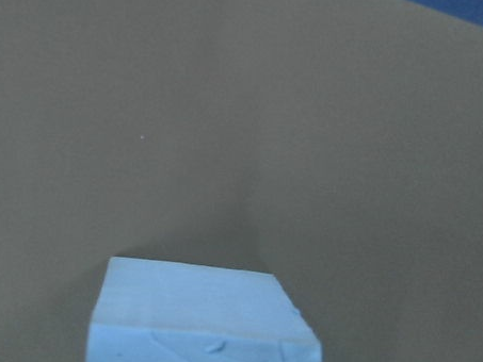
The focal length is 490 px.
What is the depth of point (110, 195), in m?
0.187
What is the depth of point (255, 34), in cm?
18.2
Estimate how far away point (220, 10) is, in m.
0.181
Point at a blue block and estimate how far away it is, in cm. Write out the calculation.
Position in the image: (186, 334)
Endpoints: (89, 332), (311, 332)
Apparent span = 311 - 89 = 222 px
Physical span ≈ 6.0 cm
Distance from the camera = focal length * physical span / apparent span = 490 * 6.0 / 222 = 13.2 cm
